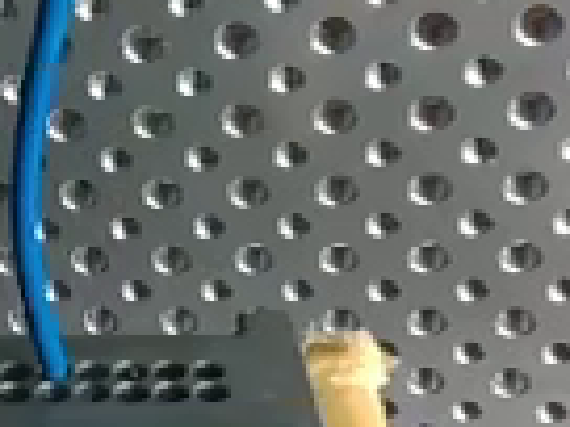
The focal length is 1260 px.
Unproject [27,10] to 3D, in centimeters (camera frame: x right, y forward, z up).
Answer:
(-5.5, 26.4, 4.4)

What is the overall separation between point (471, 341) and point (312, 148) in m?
0.068

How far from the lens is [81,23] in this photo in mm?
266

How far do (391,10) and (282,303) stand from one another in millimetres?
84

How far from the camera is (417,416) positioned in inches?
13.19

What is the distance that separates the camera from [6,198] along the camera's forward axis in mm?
296

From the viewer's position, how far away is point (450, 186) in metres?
0.291

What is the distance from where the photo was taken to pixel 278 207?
0.295 m

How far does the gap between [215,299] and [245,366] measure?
19.6 centimetres

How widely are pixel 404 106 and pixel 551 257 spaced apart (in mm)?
53

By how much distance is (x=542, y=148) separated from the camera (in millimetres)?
284

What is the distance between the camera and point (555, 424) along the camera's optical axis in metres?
0.335

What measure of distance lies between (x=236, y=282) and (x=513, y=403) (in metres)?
0.078

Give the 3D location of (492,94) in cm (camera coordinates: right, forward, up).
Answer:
(4.3, 27.6, 2.5)

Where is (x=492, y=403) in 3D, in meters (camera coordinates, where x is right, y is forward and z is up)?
(0.051, 0.331, -0.048)

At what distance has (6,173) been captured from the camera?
0.954 feet

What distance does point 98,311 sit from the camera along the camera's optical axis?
1.053 ft

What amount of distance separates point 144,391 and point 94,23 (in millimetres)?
164
